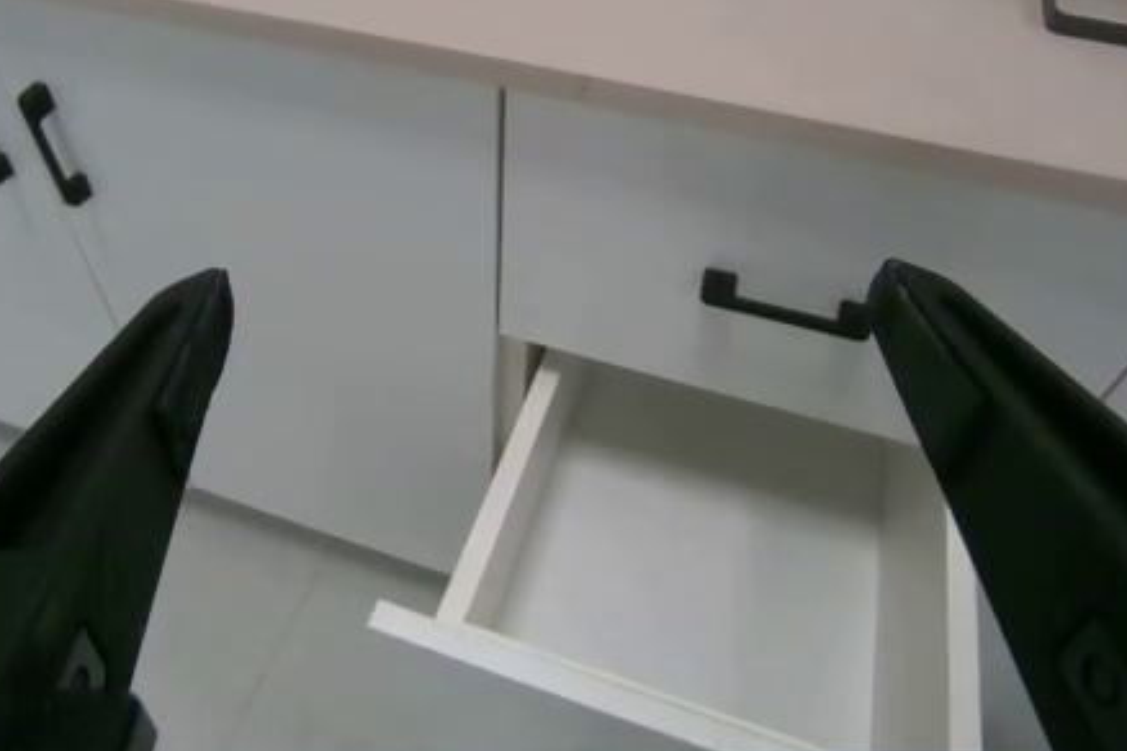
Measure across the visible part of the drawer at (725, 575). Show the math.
True span ≈ 32.6 cm
Edges: (482, 508), (975, 645)
Apparent span = √((975 − 482)² + (645 − 508)²) = 512 px
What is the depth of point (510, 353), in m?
0.645
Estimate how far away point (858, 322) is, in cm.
49.9
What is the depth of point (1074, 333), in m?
0.472
